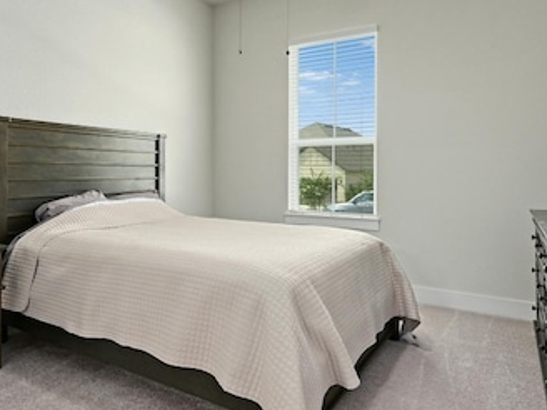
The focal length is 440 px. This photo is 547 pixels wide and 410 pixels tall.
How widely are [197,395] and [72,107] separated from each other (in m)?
2.34

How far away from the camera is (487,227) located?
370 centimetres

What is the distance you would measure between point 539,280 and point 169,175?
3.05 metres

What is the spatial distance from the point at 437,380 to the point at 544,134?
207cm

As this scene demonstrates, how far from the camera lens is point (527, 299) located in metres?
3.62

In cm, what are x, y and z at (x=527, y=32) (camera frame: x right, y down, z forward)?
(186, -130, 348)

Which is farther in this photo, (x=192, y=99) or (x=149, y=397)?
(x=192, y=99)

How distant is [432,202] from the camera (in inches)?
153

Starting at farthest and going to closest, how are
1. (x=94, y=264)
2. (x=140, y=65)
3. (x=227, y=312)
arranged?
(x=140, y=65)
(x=94, y=264)
(x=227, y=312)

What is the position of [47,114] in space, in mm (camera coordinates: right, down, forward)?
(-1664, -667, 3018)

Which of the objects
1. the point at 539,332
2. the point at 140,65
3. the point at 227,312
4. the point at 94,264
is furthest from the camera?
the point at 140,65

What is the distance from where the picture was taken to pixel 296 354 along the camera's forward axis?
5.51 feet

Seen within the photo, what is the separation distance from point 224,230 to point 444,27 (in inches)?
98.2

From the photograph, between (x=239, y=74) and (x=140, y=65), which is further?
(x=239, y=74)

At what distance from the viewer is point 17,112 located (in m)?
2.81

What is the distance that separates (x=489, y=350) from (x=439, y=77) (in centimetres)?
211

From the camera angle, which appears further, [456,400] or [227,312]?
[456,400]

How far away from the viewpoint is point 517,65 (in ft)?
11.6

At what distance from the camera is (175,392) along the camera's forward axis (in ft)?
7.31

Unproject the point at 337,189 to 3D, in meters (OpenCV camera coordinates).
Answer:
(0.58, -0.17, 4.35)

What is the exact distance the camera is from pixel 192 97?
4.55 meters

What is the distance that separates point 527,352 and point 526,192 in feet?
3.99

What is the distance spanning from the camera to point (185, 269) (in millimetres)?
2000
